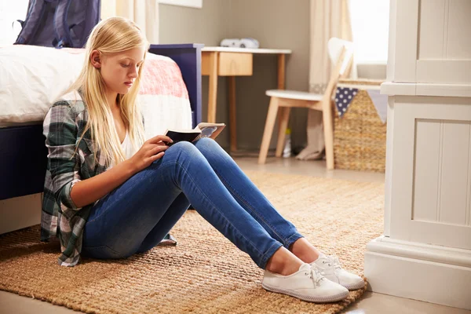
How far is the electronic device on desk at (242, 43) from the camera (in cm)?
411.7
